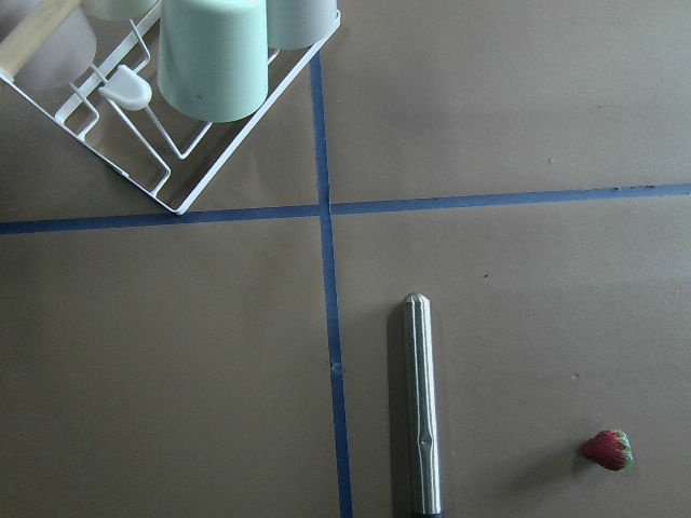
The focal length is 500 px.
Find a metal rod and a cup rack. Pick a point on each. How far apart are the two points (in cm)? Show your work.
Metal rod: at (425, 477), depth: about 39.7 cm
Cup rack: at (147, 166), depth: about 42.3 cm
Difference in the image plane: about 34.1 cm
Depth difference = 42.3 - 39.7 = 2.6 cm
Total distance = sqrt(difference in the image plane^2 + depth difference^2) = sqrt(34.1^2 + 2.6^2) = 34.2 cm
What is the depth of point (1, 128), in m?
0.420
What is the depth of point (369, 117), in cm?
44.4
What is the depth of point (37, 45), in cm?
26.0
